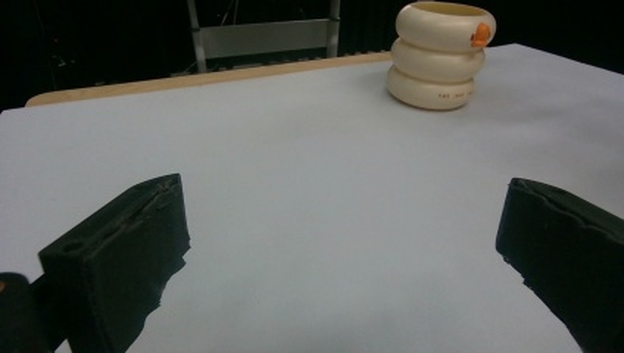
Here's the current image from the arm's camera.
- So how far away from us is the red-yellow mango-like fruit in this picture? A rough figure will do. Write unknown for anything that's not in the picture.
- unknown
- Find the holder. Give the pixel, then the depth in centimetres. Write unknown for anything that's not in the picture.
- <440, 52>, 33 cm
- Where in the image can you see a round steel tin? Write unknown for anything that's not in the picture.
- unknown
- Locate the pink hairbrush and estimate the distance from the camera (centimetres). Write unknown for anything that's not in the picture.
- unknown
